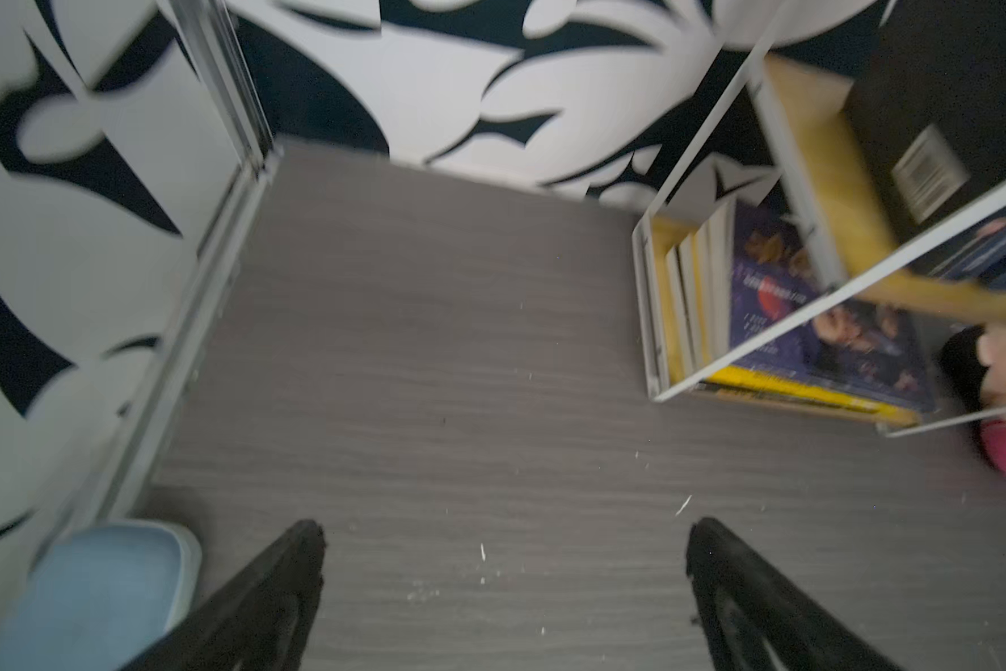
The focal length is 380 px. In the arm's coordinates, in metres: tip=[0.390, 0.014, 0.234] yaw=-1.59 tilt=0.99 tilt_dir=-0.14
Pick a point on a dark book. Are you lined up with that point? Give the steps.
Dark book: pixel (941, 97)
Going straight down, the gripper lands at: (443, 552)
Error right in the picture: about 0.226 m
Error up in the picture: about 0.188 m
Picture right, in the arm's axes = (cos(yaw), sin(yaw)) = (cos(-1.59), sin(-1.59)) = (-0.019, -1.000)
Picture up, in the arm's axes = (-sin(yaw), cos(yaw)) = (1.000, -0.019)
Move = error right * picture right + error up * picture up = 0.226 * (-0.019, -1.000) + 0.188 * (1.000, -0.019) = (0.184, -0.230) m
New position = tip + move = (0.390, 0.014) + (0.184, -0.230) = (0.574, -0.216) m
Length of the move = sqrt(0.184^2 + (-0.230)^2) = 0.295 m
Lined up (within 0.02 m)? 0.295 >= 0.02, so no
